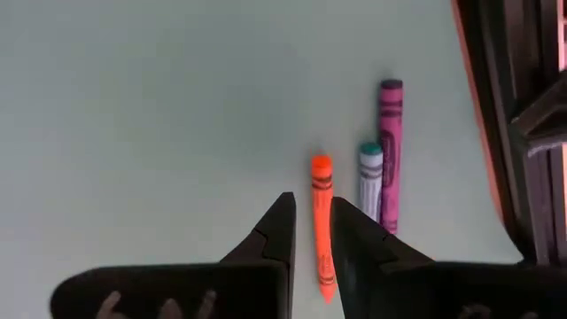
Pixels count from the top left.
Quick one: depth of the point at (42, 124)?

10.0 cm

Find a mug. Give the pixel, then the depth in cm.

The camera can't see the mug from here.

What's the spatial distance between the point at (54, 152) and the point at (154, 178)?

3.6 cm

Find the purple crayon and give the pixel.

(389, 151)

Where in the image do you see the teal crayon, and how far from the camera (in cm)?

(370, 181), 14.4 cm

